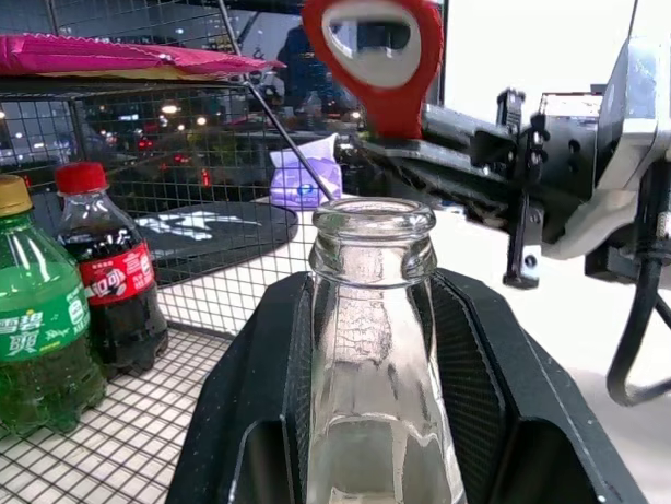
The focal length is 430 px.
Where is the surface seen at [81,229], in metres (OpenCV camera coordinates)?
(-0.166, -0.015, 0.278)

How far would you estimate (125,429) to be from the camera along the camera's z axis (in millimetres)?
273

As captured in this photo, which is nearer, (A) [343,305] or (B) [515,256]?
(A) [343,305]

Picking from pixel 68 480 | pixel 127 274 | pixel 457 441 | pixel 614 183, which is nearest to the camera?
pixel 457 441

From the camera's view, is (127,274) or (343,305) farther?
(127,274)

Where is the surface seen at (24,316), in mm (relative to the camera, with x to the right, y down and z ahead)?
(-169, 35, 230)

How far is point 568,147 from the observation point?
0.170 metres

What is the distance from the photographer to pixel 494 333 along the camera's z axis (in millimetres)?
72

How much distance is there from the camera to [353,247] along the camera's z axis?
0.089 meters

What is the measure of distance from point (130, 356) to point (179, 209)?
380 millimetres

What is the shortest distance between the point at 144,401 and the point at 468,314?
286 mm

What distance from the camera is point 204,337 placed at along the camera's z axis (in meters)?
0.374

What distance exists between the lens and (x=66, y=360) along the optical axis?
0.832ft

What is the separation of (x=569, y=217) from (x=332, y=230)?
0.134m

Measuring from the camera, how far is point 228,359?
72 millimetres

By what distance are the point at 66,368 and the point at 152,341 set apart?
0.241ft

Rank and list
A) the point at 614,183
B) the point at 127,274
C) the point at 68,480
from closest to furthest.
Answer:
the point at 614,183 → the point at 68,480 → the point at 127,274

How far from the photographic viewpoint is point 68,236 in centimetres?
27.4

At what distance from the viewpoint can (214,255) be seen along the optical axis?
19.68 inches

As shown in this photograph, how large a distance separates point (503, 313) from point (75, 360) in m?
0.269

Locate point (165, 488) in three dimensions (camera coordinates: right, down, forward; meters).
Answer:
(-0.093, 0.129, 0.230)

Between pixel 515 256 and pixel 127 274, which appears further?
pixel 127 274
